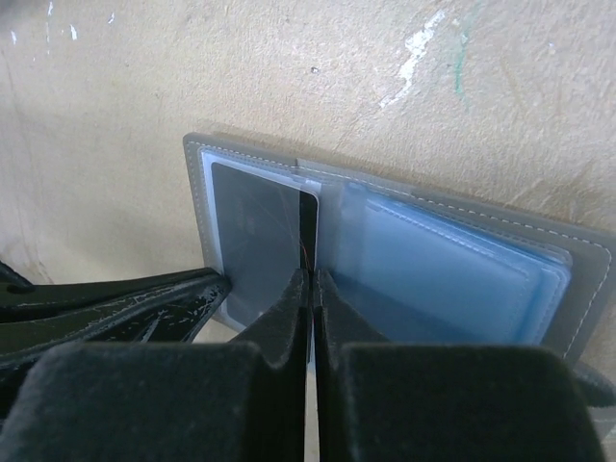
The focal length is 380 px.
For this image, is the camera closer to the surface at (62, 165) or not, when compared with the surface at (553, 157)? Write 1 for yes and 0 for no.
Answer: 0
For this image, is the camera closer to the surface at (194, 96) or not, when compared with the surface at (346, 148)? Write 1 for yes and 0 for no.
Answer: 0
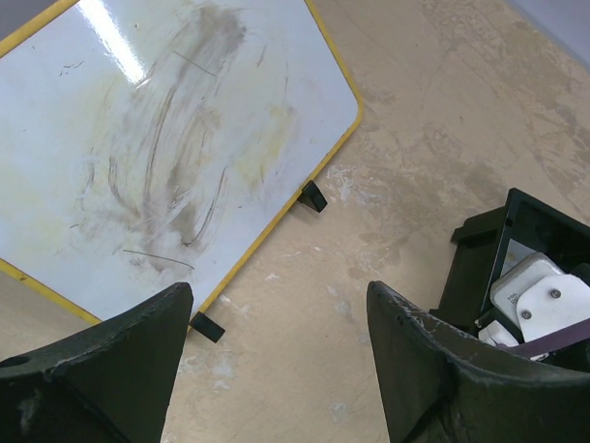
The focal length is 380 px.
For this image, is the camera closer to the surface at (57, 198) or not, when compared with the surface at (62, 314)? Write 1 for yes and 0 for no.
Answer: 1
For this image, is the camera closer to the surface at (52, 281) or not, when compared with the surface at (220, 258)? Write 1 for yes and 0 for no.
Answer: 1
